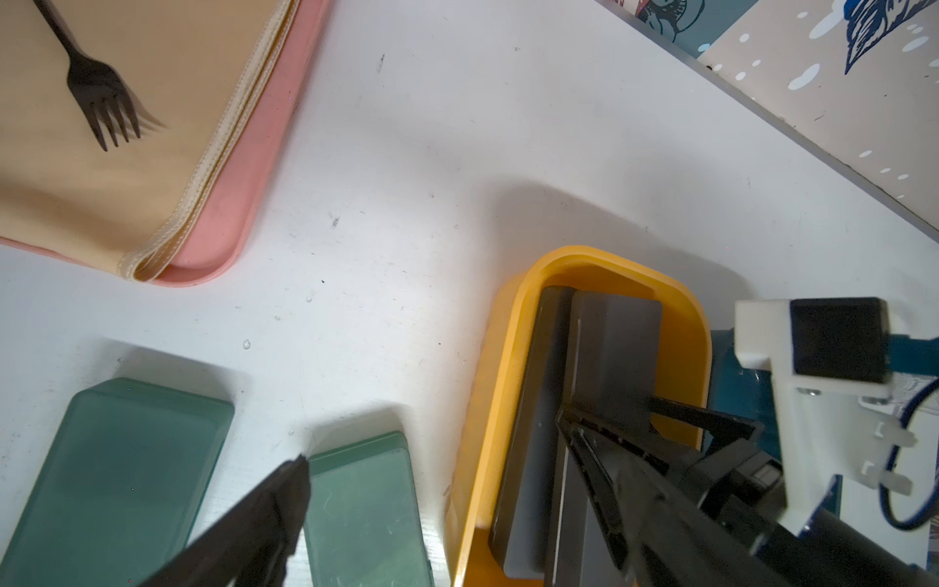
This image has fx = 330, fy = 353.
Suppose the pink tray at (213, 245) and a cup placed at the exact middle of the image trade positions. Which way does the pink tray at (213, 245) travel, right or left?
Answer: right
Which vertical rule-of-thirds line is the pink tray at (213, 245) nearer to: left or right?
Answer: left
